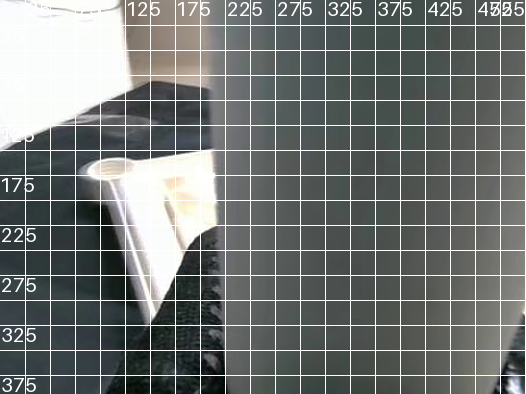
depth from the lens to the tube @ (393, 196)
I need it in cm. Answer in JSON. {"answer_cm": 5.2}
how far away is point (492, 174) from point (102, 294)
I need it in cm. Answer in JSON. {"answer_cm": 37.9}
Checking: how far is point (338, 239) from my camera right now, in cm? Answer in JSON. {"answer_cm": 5.5}
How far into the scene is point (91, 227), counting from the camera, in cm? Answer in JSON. {"answer_cm": 46.6}
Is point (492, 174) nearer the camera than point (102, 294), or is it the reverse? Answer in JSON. {"answer": "point (492, 174)"}
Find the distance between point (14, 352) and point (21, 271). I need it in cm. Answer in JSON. {"answer_cm": 9.7}
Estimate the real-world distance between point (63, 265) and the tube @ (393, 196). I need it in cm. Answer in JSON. {"answer_cm": 41.7}
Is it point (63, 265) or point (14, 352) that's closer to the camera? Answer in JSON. {"answer": "point (14, 352)"}
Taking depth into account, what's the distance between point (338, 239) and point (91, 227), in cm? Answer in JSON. {"answer_cm": 44.8}
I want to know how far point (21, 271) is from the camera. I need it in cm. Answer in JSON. {"answer_cm": 41.2}
